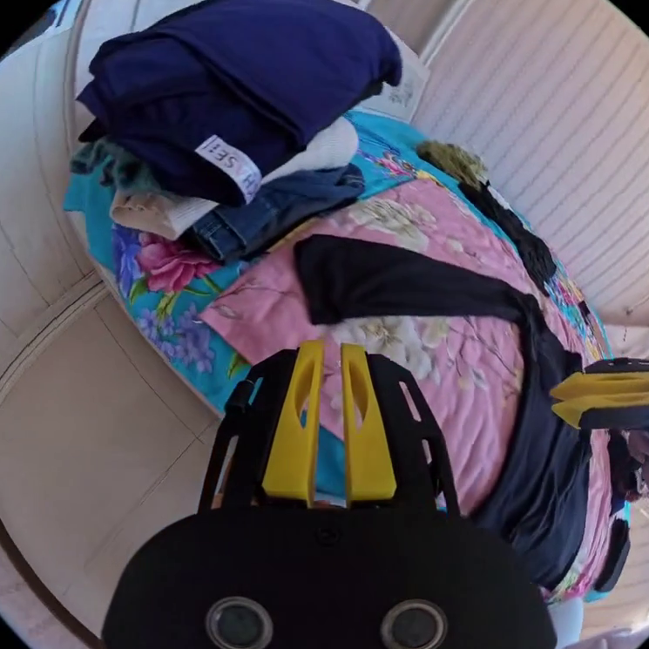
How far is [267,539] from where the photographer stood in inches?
1.61

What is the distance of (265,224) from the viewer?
0.948 feet

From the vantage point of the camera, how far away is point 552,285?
2.761 feet

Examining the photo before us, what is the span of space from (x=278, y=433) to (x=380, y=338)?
222mm

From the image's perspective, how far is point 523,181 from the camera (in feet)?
4.162

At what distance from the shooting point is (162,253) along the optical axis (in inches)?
10.93

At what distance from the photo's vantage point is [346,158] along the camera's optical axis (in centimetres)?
33.6

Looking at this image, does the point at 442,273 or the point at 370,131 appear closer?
the point at 442,273

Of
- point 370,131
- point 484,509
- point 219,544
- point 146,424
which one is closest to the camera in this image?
point 219,544

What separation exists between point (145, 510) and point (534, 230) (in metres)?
2.679

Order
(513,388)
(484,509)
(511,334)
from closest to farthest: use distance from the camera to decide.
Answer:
(484,509) < (513,388) < (511,334)

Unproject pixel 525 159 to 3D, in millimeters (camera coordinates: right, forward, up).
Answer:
(1408, 1164, 1223)

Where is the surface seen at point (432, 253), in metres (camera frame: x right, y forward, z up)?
(0.207, 0.439, 0.141)

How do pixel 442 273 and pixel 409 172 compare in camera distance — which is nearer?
pixel 442 273

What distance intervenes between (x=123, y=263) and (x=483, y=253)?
0.750m

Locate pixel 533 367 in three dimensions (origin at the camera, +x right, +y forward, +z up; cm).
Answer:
(38.8, 35.1, -7.3)

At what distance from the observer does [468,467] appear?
23.8 cm

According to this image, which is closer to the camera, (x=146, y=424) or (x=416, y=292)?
(x=416, y=292)

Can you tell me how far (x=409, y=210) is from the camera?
0.517 metres

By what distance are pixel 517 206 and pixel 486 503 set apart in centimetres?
208.3

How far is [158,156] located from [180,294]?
0.567ft

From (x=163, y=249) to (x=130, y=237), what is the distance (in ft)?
0.216

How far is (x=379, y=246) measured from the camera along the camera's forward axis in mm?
349
